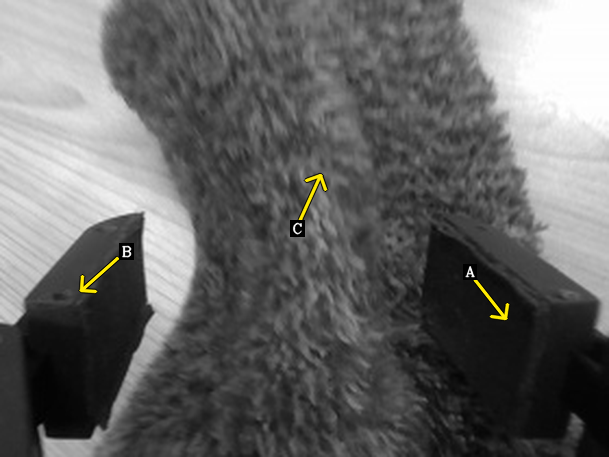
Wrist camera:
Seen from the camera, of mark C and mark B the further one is mark C.
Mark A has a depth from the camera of 7.6cm.
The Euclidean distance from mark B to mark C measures 5.1cm.
